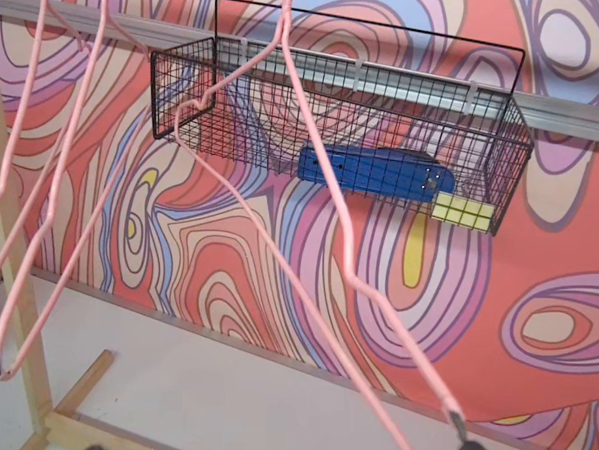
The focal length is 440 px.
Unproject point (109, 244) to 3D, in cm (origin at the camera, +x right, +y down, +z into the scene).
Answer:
(-35.2, 3.3, 79.7)

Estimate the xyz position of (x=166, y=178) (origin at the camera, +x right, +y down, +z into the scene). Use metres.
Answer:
(-0.222, -0.071, 0.715)

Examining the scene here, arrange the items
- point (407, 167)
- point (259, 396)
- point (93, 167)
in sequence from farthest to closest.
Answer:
point (93, 167), point (259, 396), point (407, 167)

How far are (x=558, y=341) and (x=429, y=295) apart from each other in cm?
18.3

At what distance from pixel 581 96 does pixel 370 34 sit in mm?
251

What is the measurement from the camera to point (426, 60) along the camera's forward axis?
538mm

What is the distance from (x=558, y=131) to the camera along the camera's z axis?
1.591 feet

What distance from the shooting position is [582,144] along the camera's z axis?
20.67 inches

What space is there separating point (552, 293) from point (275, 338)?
43.1 cm

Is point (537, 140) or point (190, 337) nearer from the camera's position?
point (537, 140)

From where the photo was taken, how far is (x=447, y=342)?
68.3 centimetres

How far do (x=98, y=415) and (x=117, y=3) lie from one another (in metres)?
0.542

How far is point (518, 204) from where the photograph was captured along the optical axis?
0.576m

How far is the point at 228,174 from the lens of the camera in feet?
2.232

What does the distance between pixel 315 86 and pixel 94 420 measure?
1.701 ft

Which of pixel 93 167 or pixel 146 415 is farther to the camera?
pixel 93 167

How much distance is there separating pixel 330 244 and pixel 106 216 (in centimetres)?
40.7

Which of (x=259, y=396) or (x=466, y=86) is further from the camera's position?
(x=259, y=396)

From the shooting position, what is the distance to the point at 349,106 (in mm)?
582

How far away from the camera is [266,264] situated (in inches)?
28.47

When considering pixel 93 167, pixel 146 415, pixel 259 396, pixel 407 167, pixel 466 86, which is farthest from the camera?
pixel 93 167

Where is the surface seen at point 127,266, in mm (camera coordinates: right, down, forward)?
(-322, 71, 804)

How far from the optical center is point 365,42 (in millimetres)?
548
